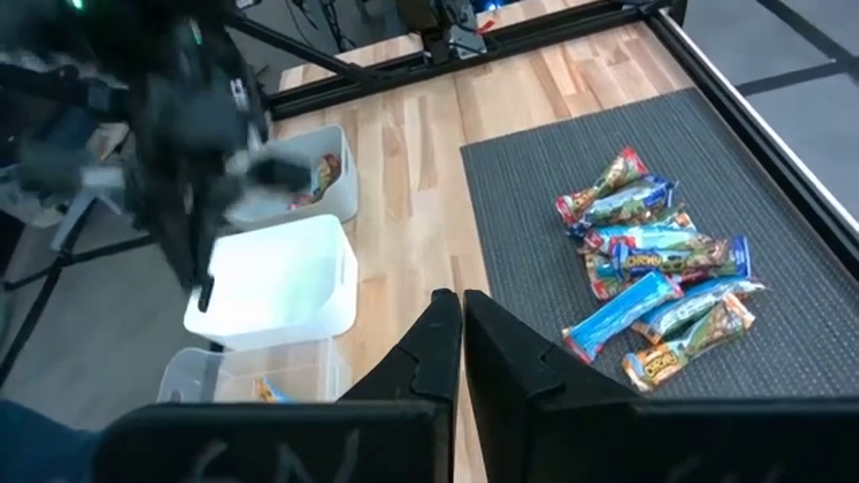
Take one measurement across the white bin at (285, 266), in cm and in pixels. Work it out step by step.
Actual size ≈ 15.5 cm
Opposite edges: (258, 229), (280, 344)
Size in pixels = √((280 - 258)² + (344 - 229)²) = 117 px
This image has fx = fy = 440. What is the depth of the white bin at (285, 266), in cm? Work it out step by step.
Distance from the camera = focal length × actual size / size in pixels = 440 × 15.5 / 117 = 58.3 cm
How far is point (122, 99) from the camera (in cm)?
30.7
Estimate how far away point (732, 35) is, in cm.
193.4
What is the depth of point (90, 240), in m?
2.199
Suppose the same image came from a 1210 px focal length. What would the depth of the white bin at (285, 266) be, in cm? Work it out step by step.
Distance from the camera = focal length × actual size / size in pixels = 1210 × 15.5 / 117 = 160.3 cm
